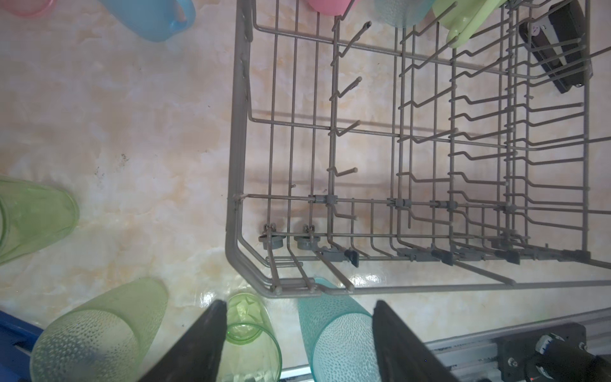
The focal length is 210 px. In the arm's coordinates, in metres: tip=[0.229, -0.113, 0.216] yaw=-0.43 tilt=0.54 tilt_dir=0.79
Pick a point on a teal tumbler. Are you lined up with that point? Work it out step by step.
Teal tumbler: at (334, 320)
Spot straight below the gripper: (267, 242)
Error right in the picture: about 0.057 m
Error up in the picture: about -0.057 m
Picture right, in the arm's axes = (cos(yaw), sin(yaw)) = (cos(-0.43), sin(-0.43)) = (0.909, -0.417)
Picture up, in the arm's axes = (-sin(yaw), cos(yaw)) = (0.417, 0.909)
Move = error right * picture right + error up * picture up = 0.057 * (0.909, -0.417) + (-0.057) * (0.417, 0.909) = (0.028, -0.076) m
Target = tip + move = (0.229, -0.113) + (0.028, -0.076) = (0.257, -0.189) m
Distance to move = sqrt(0.028^2 + (-0.076)^2) = 0.081 m
Lined up (within 0.02 m)? 0.081 >= 0.02, so no
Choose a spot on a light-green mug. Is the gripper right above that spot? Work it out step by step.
Light-green mug: at (469, 13)
Spot straight below the gripper: (267, 242)
Error right in the picture: about 0.245 m
Error up in the picture: about 0.261 m
Picture right, in the arm's axes = (cos(yaw), sin(yaw)) = (cos(-0.43), sin(-0.43)) = (0.909, -0.417)
Picture up, in the arm's axes = (-sin(yaw), cos(yaw)) = (0.417, 0.909)
Move = error right * picture right + error up * picture up = 0.245 * (0.909, -0.417) + 0.261 * (0.417, 0.909) = (0.332, 0.135) m
Target = tip + move = (0.229, -0.113) + (0.332, 0.135) = (0.561, 0.022) m
Distance to move = sqrt(0.332^2 + 0.135^2) = 0.358 m
Lined up (within 0.02 m)? 0.358 >= 0.02, so no
